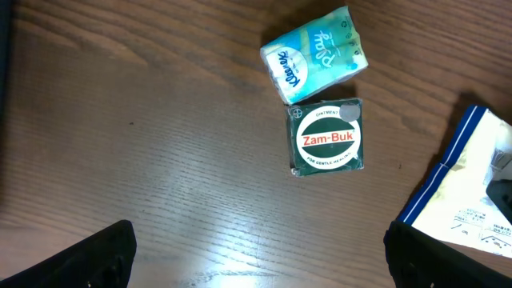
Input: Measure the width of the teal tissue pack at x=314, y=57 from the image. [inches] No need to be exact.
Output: I'd say 2 in.
